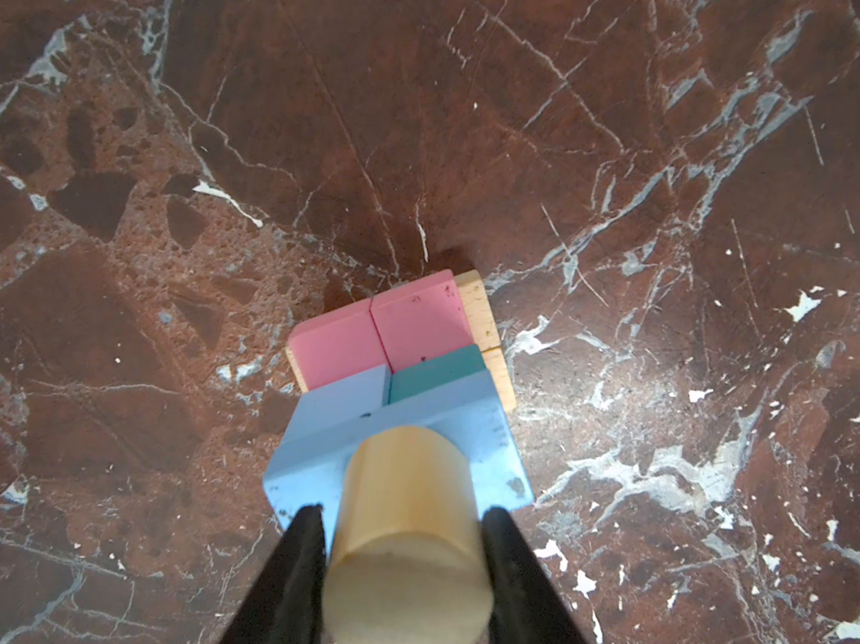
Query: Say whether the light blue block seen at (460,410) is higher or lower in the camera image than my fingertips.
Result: In the camera image, the light blue block seen at (460,410) appears higher than the fingertips.
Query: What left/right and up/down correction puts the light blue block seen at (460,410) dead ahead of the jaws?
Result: That's 1.3 centimeters right and 1.3 centimeters up.
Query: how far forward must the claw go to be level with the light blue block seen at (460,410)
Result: 2.2 centimeters along the approach axis.
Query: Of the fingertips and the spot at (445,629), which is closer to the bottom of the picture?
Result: The spot at (445,629) is closer to the bottom edge than the fingertips.
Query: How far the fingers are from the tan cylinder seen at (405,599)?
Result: 1.4 centimeters from the fingertips.
